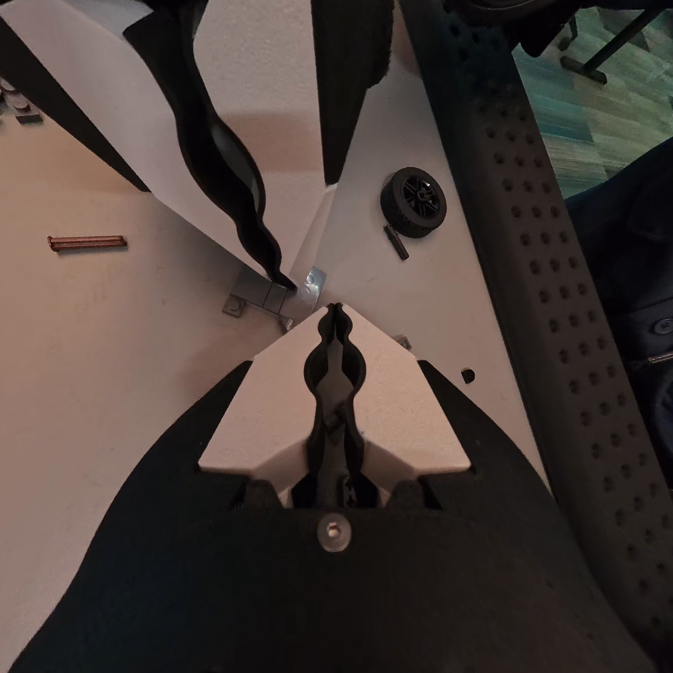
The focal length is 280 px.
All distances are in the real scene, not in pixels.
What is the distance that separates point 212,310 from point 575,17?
3.726 meters

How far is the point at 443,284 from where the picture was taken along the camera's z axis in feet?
0.628

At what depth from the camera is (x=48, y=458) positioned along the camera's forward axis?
0.101 m

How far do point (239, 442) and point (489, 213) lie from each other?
0.723 feet

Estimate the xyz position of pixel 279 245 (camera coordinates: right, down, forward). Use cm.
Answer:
(-2.0, -3.2, 10.1)

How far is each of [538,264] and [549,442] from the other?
0.407 feet

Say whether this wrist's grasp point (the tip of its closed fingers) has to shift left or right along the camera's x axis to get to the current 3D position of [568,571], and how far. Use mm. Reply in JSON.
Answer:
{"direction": "right", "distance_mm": 39}

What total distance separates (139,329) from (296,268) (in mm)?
72

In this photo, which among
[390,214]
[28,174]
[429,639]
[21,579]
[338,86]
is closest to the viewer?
[429,639]

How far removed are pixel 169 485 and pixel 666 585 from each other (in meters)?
0.311

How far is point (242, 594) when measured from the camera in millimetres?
42

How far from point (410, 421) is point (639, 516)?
23.7 centimetres

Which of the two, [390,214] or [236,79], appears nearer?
[236,79]

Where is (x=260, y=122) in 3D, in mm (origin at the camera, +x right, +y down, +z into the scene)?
(-18, -50, 66)

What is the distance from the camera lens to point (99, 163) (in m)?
0.125

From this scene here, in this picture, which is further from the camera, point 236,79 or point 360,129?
point 360,129

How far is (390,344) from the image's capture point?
4.06 inches

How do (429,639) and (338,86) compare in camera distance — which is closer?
(429,639)

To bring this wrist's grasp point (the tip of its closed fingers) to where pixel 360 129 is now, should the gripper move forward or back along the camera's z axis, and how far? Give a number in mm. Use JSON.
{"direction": "forward", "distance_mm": 37}

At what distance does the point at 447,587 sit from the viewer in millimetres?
43

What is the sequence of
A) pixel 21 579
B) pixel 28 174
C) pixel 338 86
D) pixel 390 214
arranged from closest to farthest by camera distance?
pixel 338 86
pixel 21 579
pixel 28 174
pixel 390 214

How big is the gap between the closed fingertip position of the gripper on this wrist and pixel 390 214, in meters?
0.075

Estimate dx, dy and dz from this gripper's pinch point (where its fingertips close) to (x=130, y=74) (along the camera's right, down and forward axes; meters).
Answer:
(-0.045, -0.042, -0.090)

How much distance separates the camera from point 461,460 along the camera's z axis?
2.55 inches

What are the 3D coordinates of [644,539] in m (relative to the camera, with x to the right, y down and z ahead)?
(0.203, 0.134, 0.186)

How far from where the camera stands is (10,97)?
11.4cm

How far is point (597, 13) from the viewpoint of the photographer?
2.367 metres
